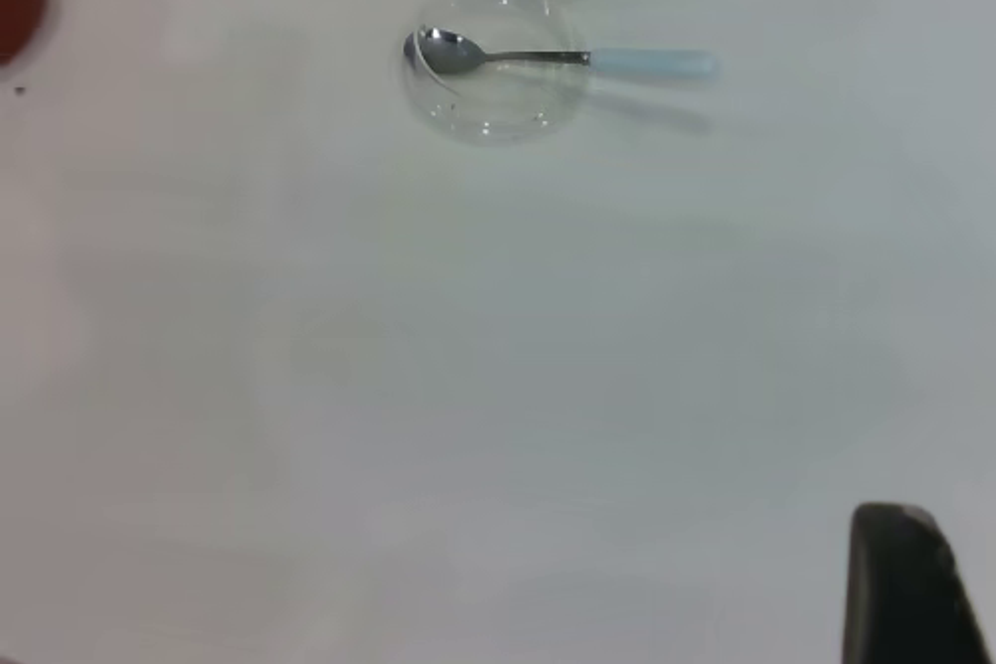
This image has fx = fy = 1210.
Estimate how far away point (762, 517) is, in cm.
47.4
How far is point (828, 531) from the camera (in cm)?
47.4
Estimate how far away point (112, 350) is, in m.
0.480
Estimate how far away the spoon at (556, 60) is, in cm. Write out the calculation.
Actual span: about 14.6 cm
Edges: (404, 48), (711, 74)
Span in the image = sqrt((711 - 404)^2 + (74 - 48)^2) = 308 px
Distance from the camera = focal length * actual span / span in the image = 1210 * 14.6 / 308 = 57.4 cm
